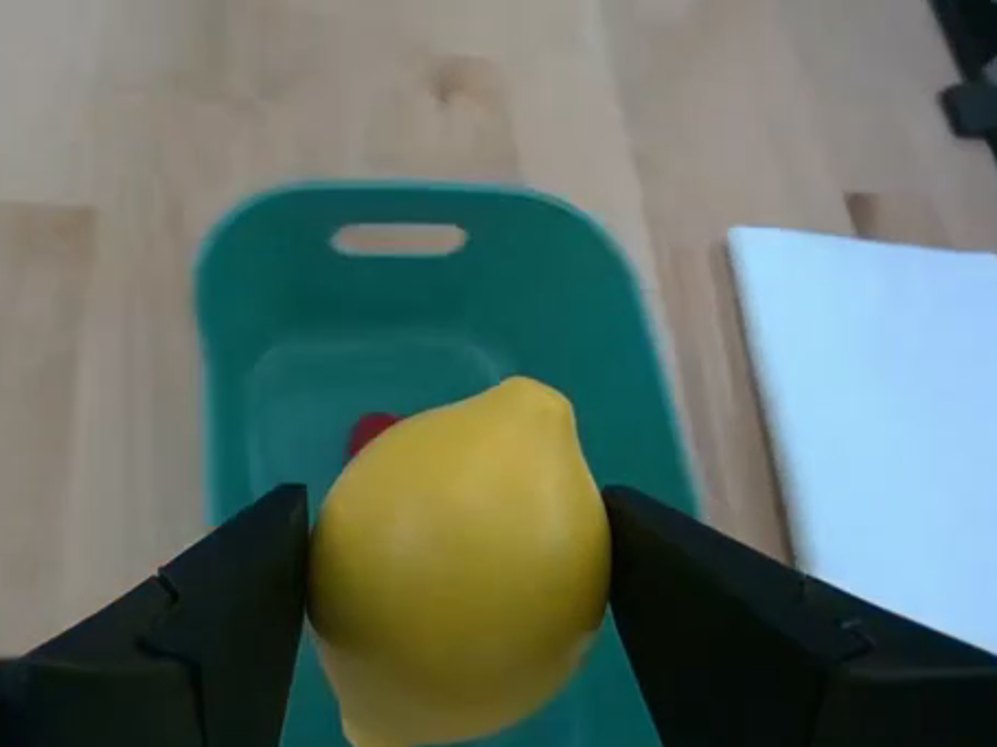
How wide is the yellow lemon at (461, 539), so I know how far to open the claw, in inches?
1.6 inches.
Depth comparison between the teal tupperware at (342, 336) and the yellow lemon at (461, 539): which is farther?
The teal tupperware.
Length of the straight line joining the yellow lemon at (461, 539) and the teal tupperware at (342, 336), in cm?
13.2 centimetres.
